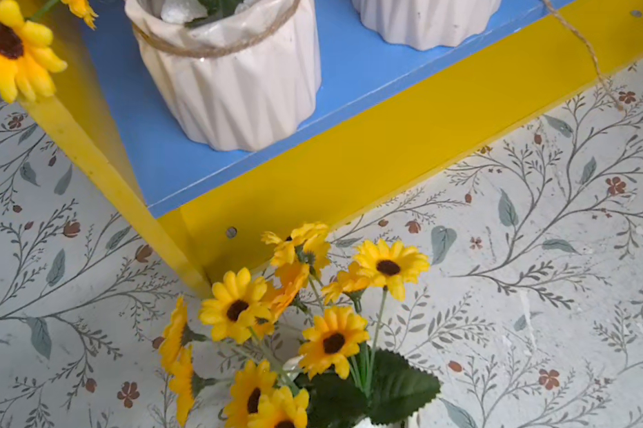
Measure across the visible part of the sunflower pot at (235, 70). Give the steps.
Real span ≈ 8.0 cm
Edge pixels: (152, 78), (314, 13)
Span in the image = sqrt((314 - 152)^2 + (78 - 13)^2) = 175 px
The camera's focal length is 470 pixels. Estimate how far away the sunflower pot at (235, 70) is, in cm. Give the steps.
Depth = focal length * real span / span in the image = 470 * 8.0 / 175 = 21.5 cm
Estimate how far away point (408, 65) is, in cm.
27.1
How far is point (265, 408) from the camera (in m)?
0.20
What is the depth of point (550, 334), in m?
0.33
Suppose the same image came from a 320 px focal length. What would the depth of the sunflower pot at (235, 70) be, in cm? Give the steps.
Depth = focal length * real span / span in the image = 320 * 8.0 / 175 = 14.6 cm
